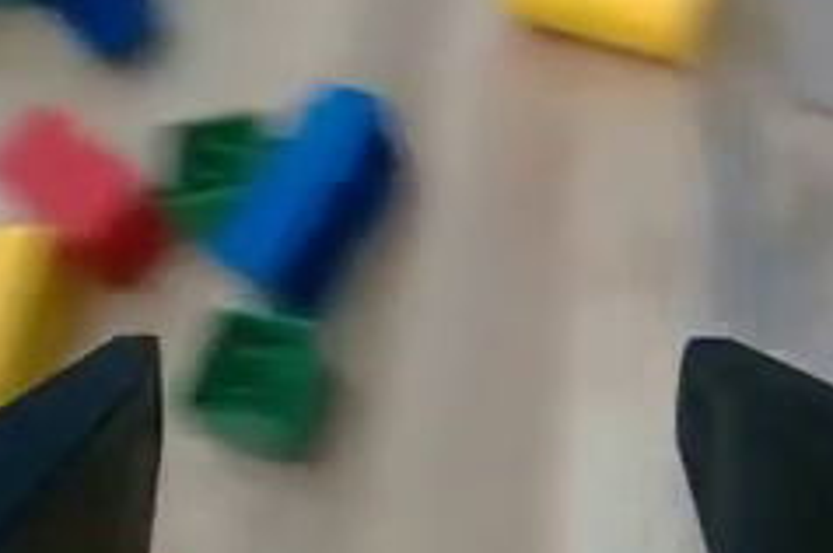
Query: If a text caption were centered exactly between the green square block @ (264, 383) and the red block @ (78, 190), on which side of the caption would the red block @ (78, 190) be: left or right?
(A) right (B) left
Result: (B)
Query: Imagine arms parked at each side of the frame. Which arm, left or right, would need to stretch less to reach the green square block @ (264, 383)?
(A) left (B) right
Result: (A)
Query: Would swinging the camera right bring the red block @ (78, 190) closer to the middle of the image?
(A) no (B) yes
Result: (A)
